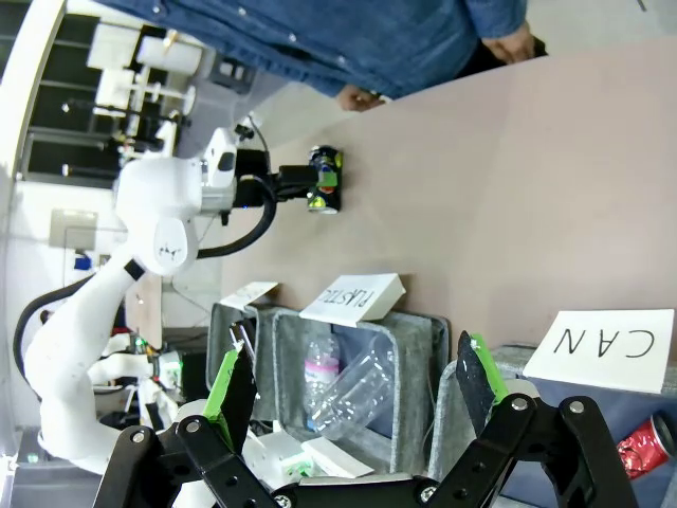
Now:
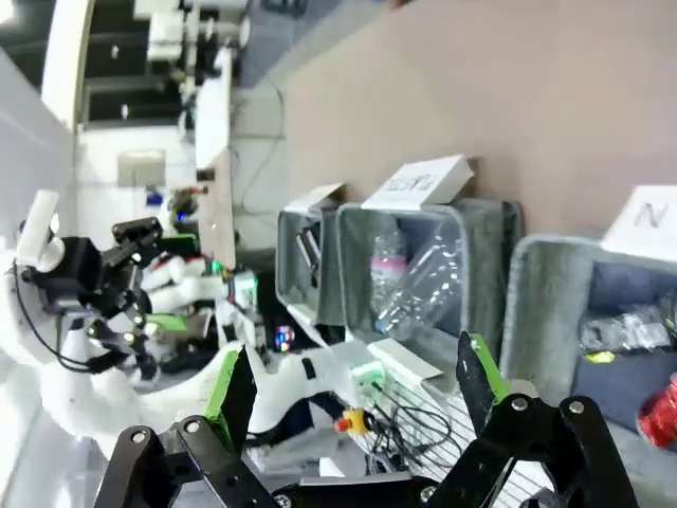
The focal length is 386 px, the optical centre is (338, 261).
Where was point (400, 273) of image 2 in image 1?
[333, 377]
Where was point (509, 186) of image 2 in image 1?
[437, 303]
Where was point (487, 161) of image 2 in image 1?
[418, 279]
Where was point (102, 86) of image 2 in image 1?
[45, 136]
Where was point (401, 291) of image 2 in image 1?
[334, 395]
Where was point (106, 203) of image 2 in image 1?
[36, 261]
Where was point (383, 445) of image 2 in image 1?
out of view
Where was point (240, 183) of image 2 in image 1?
hidden
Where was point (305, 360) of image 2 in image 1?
hidden
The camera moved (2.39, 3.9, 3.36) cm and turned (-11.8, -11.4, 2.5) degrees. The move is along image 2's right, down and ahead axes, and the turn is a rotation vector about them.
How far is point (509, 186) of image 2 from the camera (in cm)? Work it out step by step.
Same point in image 1: (437, 303)
Lens distortion: too large to triangulate
Estimated depth ≈ 42.5 cm
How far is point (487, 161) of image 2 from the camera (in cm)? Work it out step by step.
Same point in image 1: (418, 279)
Lens distortion: too large to triangulate
Estimated depth ≈ 45.0 cm
